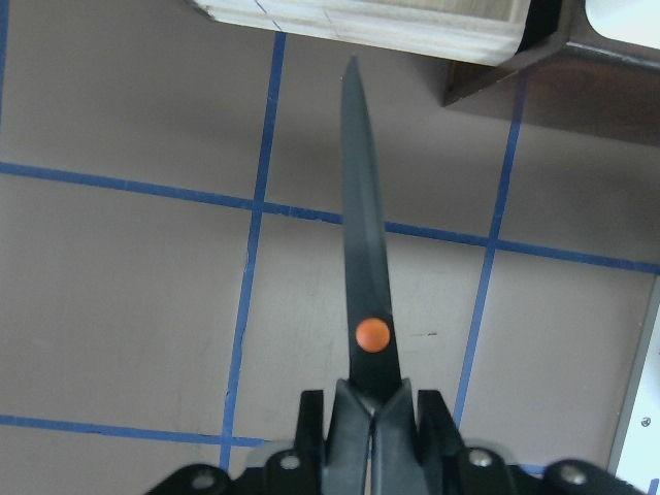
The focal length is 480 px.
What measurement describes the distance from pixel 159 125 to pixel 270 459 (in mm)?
390

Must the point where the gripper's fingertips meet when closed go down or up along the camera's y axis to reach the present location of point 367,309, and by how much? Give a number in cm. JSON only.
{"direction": "up", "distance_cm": 3.9}

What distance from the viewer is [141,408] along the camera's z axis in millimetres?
473

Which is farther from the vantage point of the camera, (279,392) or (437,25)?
(279,392)

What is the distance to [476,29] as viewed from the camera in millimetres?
292

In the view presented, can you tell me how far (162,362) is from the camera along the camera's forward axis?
46.9cm

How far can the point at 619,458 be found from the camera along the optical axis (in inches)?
20.96

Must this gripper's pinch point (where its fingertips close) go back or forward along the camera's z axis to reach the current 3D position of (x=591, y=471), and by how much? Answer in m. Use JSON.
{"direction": "back", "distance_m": 0.056}

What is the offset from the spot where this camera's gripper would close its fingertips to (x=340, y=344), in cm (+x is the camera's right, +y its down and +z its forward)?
(-0.5, 4.2, 32.5)

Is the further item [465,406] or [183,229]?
[465,406]

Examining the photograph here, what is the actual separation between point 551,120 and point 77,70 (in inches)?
16.97

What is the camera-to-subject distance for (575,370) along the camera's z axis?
517 mm

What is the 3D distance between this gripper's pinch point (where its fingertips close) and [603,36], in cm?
23.5

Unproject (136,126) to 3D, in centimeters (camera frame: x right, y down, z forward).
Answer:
(-18.1, -11.0, 43.6)

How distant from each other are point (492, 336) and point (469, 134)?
0.689 feet

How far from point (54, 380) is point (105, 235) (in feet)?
0.497

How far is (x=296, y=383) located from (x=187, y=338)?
11.8cm

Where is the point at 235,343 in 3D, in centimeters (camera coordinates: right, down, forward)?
(-9.8, 9.7, 47.4)

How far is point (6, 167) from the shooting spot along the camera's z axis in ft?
1.407

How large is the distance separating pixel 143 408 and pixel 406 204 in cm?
33.0

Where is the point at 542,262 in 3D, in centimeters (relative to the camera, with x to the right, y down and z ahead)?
(21.7, 1.6, 49.5)

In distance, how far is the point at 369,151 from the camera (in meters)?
0.155

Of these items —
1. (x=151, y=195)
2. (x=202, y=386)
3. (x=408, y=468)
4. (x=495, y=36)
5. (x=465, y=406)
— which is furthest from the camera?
(x=465, y=406)

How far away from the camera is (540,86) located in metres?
0.333

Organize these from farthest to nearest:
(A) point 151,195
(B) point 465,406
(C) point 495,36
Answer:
(B) point 465,406 → (A) point 151,195 → (C) point 495,36

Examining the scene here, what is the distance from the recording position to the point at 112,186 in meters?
0.441

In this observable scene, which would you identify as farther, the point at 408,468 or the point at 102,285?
the point at 102,285
